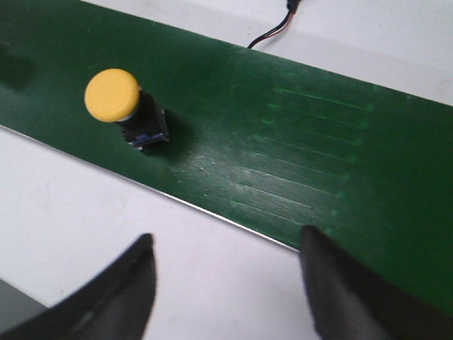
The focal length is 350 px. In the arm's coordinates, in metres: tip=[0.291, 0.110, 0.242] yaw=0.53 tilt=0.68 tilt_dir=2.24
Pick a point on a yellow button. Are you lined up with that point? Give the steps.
Yellow button: at (112, 91)
Going straight down, the gripper lands at: (261, 268)
Offset right in the picture: about -0.087 m
Offset up in the picture: about 0.112 m
Picture right, in the arm's axes = (cos(yaw), sin(yaw)) = (cos(0.53), sin(0.53)) = (0.863, 0.506)
Picture up, in the arm's axes = (-sin(yaw), cos(yaw)) = (-0.506, 0.863)
Move = offset right * picture right + offset up * picture up = -0.087 * (0.863, 0.506) + 0.112 * (-0.506, 0.863) = (-0.132, 0.053) m
Goal = tip + move = (0.291, 0.110) + (-0.132, 0.053) = (0.159, 0.163) m
Distance to move = sqrt((-0.132)^2 + 0.053^2) = 0.142 m
Lined up (within 0.02 m)? 0.142 >= 0.02, so no
